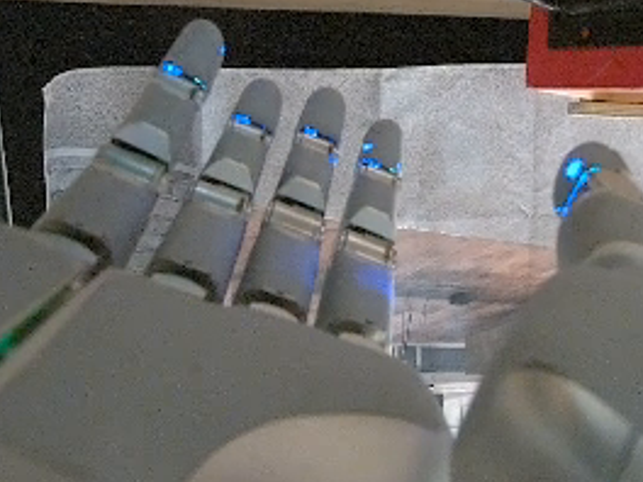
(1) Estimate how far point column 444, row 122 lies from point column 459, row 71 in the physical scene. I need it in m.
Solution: Roughly 0.066m.
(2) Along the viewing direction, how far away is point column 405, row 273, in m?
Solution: Roughly 0.750m.
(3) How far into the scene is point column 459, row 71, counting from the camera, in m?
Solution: Roughly 0.688m.
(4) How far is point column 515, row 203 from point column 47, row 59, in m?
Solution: Roughly 0.642m.
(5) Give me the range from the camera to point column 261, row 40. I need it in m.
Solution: Roughly 0.691m.
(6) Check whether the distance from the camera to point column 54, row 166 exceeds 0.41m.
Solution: Yep.
